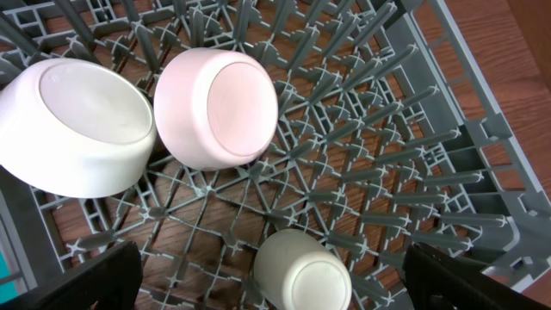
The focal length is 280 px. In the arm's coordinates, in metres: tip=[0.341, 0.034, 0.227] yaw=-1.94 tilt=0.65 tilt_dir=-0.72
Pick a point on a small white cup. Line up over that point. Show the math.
Small white cup: at (79, 133)
Spot straight below the gripper: (224, 218)
Offset right in the picture ≈ -0.108 m
Offset up in the picture ≈ 0.064 m
Picture right, in the arm's axes = (cos(yaw), sin(yaw)) = (cos(-1.94), sin(-1.94)) = (-0.361, -0.933)
Picture up, in the arm's axes = (-sin(yaw), cos(yaw)) = (0.933, -0.361)
Move = offset right × picture right + offset up × picture up = -0.108 × (-0.361, -0.933) + 0.064 × (0.933, -0.361) = (0.099, 0.078) m
Target = tip + move = (0.341, 0.034) + (0.099, 0.078) = (0.440, 0.112) m
Length of the move = √(0.099² + 0.078²) = 0.126 m
Lined up before moving (within 0.02 m)? 0.126 ≥ 0.02, so no
